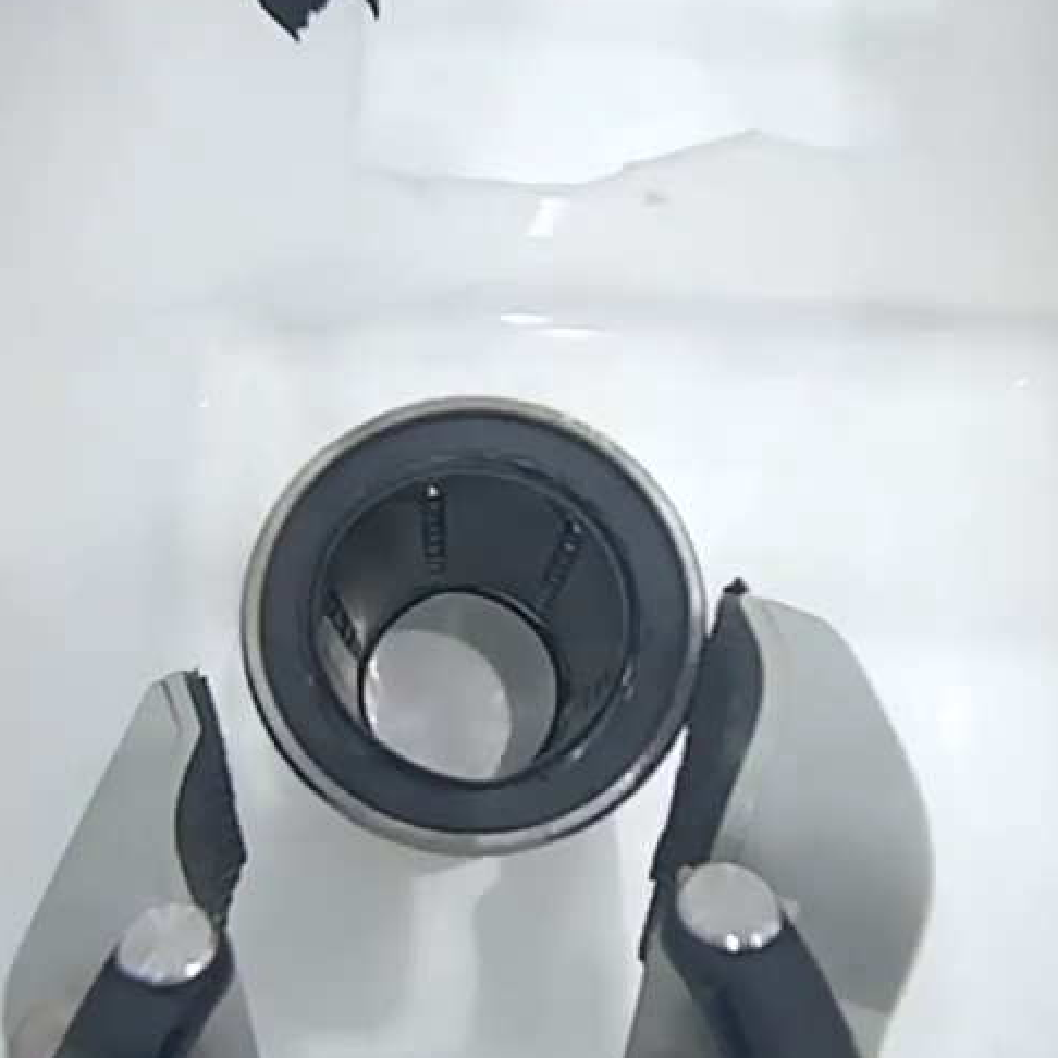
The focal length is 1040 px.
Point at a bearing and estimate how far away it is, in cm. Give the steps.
Location: (628, 599)
Edge pixels: (240, 628), (702, 628)
Size in the image = 702 - 240 = 462 px
Actual size ≈ 4.9 cm
Distance from the camera = focal length · actual size / size in the image = 1040 · 4.9 / 462 = 11.0 cm
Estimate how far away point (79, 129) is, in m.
0.136
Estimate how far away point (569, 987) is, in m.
0.174
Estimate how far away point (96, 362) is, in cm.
18.0
